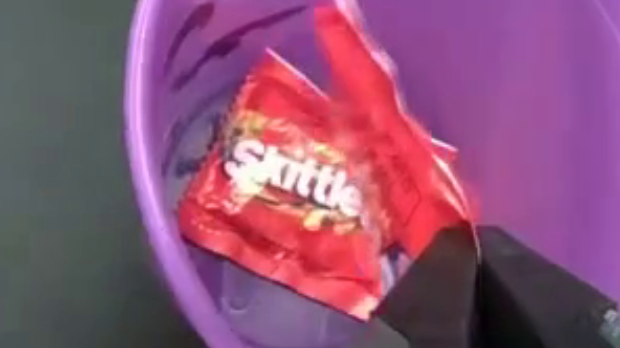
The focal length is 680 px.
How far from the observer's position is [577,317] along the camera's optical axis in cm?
7.0

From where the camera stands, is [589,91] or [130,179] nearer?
[589,91]

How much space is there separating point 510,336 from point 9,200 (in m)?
0.178

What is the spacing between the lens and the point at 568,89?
192mm

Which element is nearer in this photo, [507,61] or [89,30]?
[507,61]

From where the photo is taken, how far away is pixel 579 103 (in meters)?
0.191

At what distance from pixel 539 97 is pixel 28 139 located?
157 mm

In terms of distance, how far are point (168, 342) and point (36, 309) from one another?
0.128ft

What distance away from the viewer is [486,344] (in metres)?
0.087

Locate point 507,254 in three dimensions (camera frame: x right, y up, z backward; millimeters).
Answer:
(26, -11, -89)

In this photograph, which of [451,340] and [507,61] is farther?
[507,61]

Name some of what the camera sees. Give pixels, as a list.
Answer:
- red candy packet [396, 139]

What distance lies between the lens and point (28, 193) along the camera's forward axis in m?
0.217

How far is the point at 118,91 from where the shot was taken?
23.3 cm

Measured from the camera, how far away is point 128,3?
24.1cm

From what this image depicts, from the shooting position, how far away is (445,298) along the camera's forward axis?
76mm

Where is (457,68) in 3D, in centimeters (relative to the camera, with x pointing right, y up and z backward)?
(4.7, 3.4, -21.1)

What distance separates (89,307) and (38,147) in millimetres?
51
